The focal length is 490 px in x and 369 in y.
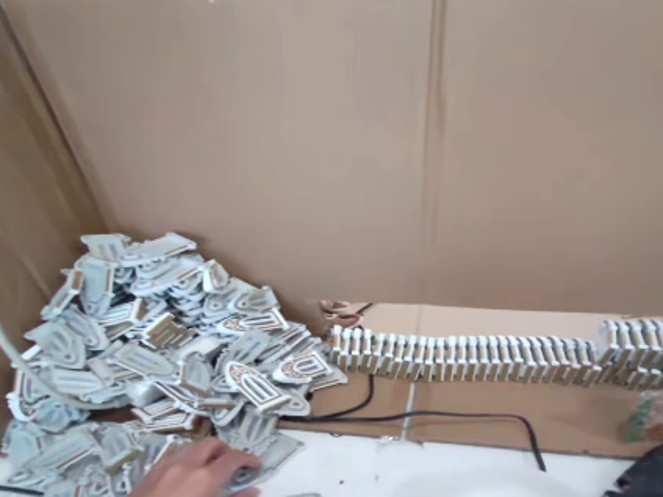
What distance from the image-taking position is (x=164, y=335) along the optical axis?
19.27 inches

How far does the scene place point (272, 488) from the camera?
37.5 centimetres

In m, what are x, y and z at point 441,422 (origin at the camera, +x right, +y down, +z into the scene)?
(0.108, 0.225, 0.437)

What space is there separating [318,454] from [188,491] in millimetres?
140

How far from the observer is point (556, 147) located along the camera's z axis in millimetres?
425

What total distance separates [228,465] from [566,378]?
35.7 centimetres

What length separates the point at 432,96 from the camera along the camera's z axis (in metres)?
0.426

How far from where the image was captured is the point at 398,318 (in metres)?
0.656

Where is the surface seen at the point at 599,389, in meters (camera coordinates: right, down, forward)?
(0.283, 0.196, 0.468)

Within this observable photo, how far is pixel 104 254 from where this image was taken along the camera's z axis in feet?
1.667

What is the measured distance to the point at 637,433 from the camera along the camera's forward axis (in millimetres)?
380

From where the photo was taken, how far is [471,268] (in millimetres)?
501

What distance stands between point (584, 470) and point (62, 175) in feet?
1.999

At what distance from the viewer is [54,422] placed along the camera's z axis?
45.5 cm

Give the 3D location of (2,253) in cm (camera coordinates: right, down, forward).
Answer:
(-29.3, 1.1, 47.3)
